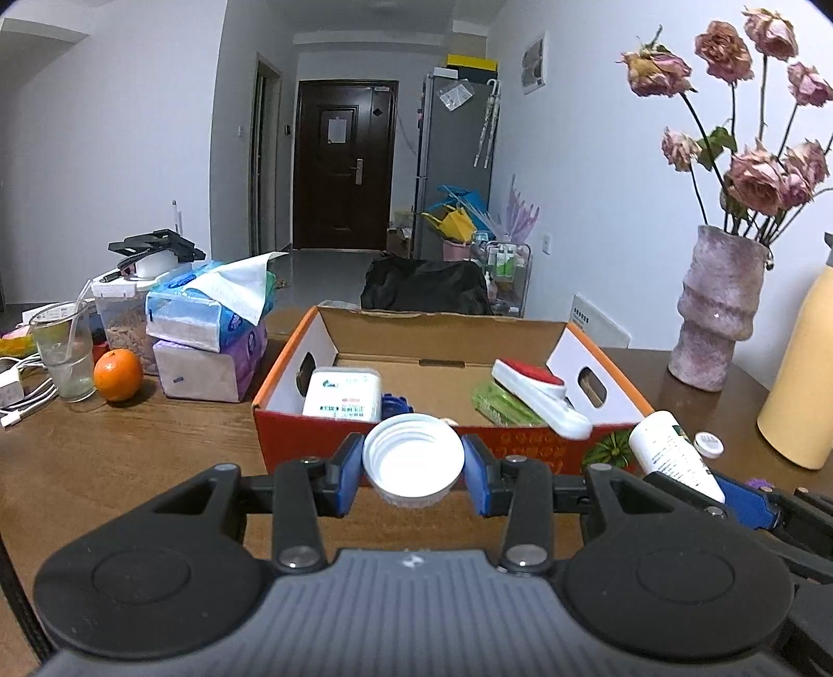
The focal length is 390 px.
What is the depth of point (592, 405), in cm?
38.1
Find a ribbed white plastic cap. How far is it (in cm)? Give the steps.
Location: (413, 459)
Edge pixels: (390, 417), (439, 500)
Apparent size = sqrt((439 - 390)^2 + (500 - 417)^2) = 96 px
Physical size ≈ 3.6 cm
Distance from the camera = focal length * physical size / apparent size = 390 * 3.6 / 96 = 14.6 cm
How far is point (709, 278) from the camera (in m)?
0.428
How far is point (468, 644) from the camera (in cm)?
4.0
